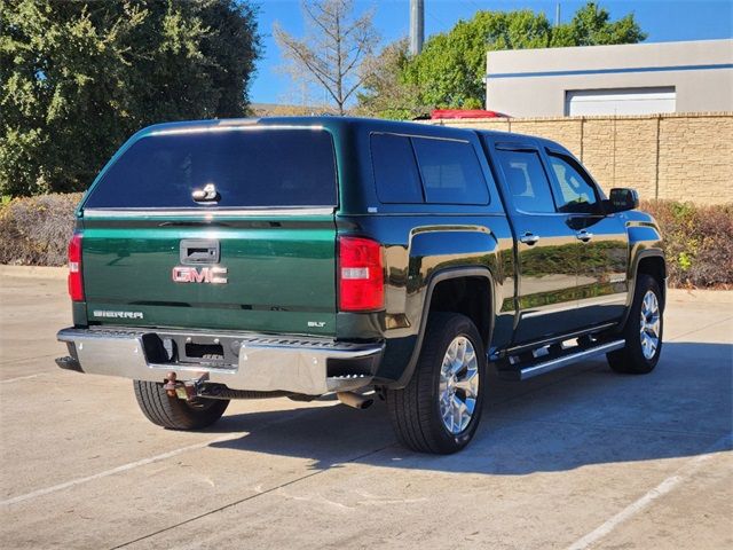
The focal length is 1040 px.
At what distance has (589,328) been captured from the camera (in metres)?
8.57

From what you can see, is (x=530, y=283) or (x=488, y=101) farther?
(x=488, y=101)

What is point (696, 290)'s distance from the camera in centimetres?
1487

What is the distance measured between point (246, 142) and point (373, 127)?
2.51ft

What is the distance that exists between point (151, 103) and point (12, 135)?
4346 millimetres

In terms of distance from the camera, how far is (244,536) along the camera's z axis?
16.4ft

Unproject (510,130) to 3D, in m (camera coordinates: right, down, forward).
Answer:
(3.36, -3.39, 24.31)

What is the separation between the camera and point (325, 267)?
566cm

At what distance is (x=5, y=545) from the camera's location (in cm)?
493

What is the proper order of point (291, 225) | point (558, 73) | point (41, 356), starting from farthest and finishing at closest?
point (558, 73), point (41, 356), point (291, 225)

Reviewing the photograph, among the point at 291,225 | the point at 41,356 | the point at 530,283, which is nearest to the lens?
the point at 291,225

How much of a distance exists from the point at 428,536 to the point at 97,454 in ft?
8.48

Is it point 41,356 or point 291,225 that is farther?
point 41,356

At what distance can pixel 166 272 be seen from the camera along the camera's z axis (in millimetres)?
6109

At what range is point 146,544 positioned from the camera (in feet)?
16.1

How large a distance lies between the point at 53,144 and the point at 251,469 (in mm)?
19183

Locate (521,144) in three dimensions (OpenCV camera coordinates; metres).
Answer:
(1.18, -0.99, 7.91)

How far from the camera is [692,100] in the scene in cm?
3850

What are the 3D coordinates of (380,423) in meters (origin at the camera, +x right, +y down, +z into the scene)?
(0.10, 1.06, 7.46)

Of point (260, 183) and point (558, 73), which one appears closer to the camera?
point (260, 183)

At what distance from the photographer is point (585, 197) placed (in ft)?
28.3

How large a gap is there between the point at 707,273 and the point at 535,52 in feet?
87.9

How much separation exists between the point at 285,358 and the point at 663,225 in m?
11.2
